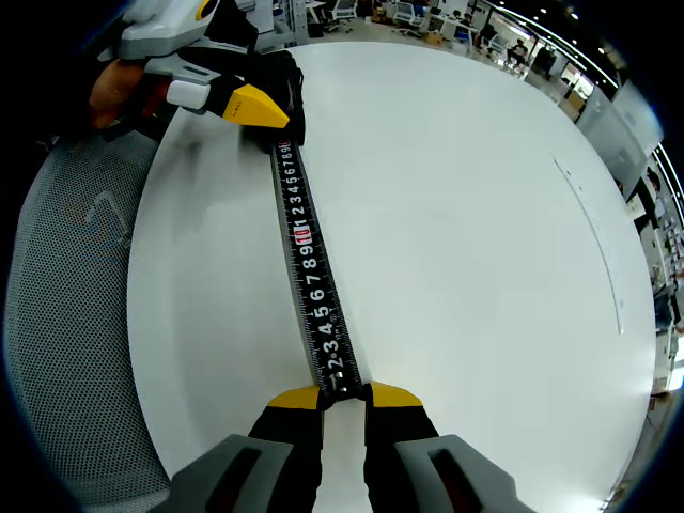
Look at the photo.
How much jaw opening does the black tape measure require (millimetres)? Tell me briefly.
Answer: 23 mm
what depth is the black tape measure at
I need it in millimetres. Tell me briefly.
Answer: Maybe 117 mm.
